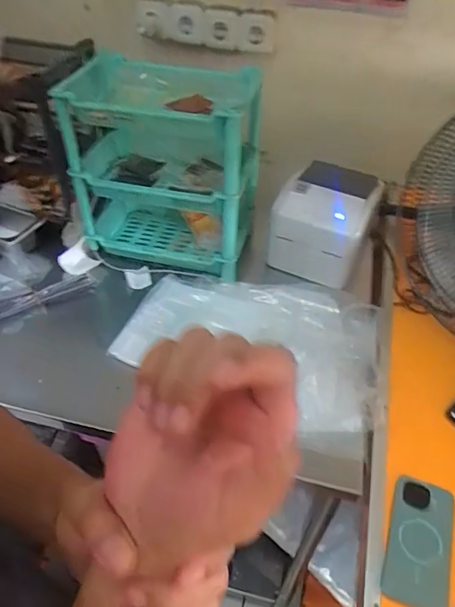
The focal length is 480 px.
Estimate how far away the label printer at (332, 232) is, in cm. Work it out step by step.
Edge pixels: (339, 166), (300, 278)
Actual size ≈ 23.2 cm
Size in the image = √((339 − 300)² + (278 − 166)²) = 119 px
Depth = focal length × actual size ÷ size in the image = 480 × 23.2 ÷ 119 = 93.6 cm
